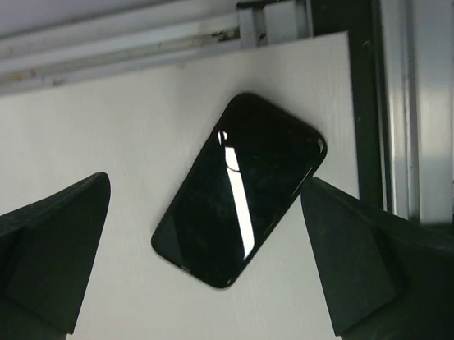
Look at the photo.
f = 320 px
Say how far the metal rail at pixel (x=156, y=35) is from the phone at pixel (x=239, y=189). -> 13.0 centimetres.
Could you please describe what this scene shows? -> A dark, glossy, rounded rectangular object that looks like a phone lies on a pale flat surface, with a bright streak of light reflected on it. Metal rails run along the top and right of the view, and two dark gripper fingers reach in from the left and right sides.
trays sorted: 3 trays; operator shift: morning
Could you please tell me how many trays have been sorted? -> 3 trays
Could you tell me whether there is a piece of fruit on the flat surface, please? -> No, there is no fruit on the surface.
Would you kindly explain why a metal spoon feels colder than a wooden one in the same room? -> Metal conducts heat away from your hand faster than wood does.
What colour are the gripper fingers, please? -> Black or dark grey
Width of the phone at pixel (x=239, y=189) please. -> 7.5 centimetres.
